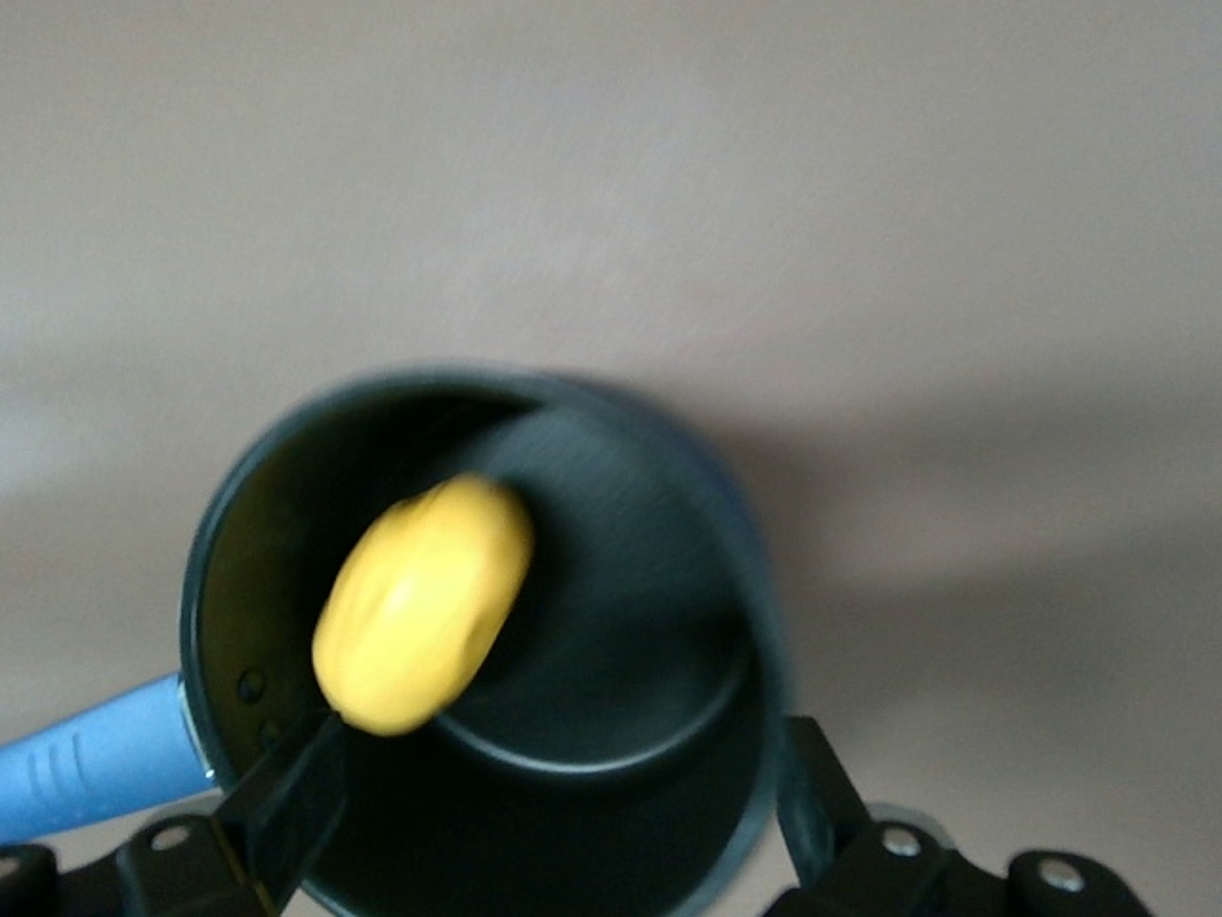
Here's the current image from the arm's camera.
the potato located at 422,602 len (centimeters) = 8
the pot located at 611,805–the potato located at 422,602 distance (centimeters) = 9
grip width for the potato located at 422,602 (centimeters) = 5
